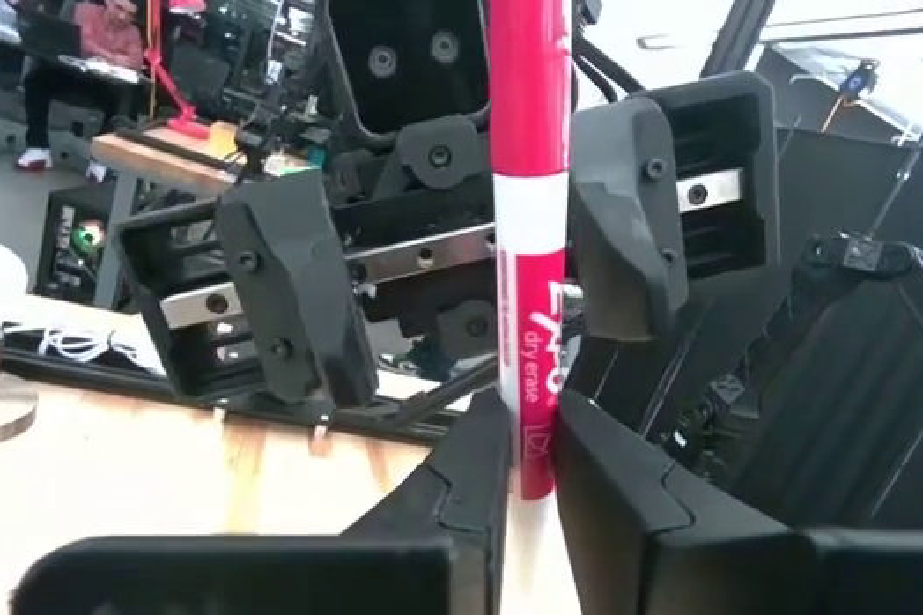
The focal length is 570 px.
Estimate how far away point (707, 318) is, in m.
2.618
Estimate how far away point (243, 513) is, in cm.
48.7
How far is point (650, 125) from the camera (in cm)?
14.6
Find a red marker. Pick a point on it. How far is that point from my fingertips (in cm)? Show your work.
Where the fingertips would meet: at (533, 422), depth ≈ 11.0 cm
Red marker: at (529, 265), depth ≈ 8.7 cm
Ahead = object depth - fingertip depth = 8.7 - 11.0 = -2.3 cm
Right of the fingertips ≈ -0.3 cm
Down from the fingertips ≈ -2.8 cm
Distance = √(ahead² + right² + down²) = √((-2.3)² + (-0.3)² + (-2.8)²) = 3.6 cm
